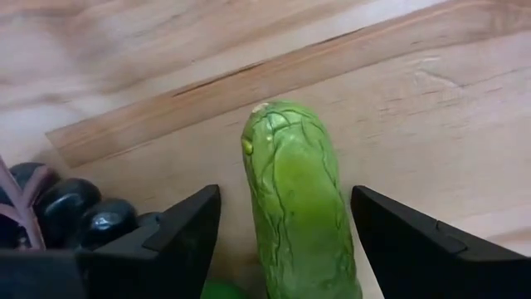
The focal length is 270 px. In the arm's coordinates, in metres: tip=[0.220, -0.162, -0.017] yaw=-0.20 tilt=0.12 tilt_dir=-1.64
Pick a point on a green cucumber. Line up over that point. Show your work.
Green cucumber: at (295, 217)
Spot straight below the gripper: (292, 198)
Error right in the image ≈ -0.001 m
Error up in the image ≈ 0.010 m (measured in the arm's xy plane; from this camera angle, the point appears below the landing spot)
Image right, in the arm's axes = (cos(yaw), sin(yaw)) = (cos(-0.20), sin(-0.20)) = (0.980, -0.199)
Image up, in the arm's axes = (-sin(yaw), cos(yaw)) = (0.199, 0.980)
Move = error right * image right + error up * image up = -0.001 * (0.980, -0.199) + 0.010 * (0.199, 0.980) = (0.001, 0.010) m
Target = tip + move = (0.220, -0.162) + (0.001, 0.010) = (0.221, -0.152) m
Distance to move = sqrt(0.001^2 + 0.010^2) = 0.010 m
Lined up before moving (within 0.02 m)? 0.010 < 0.02, so yes
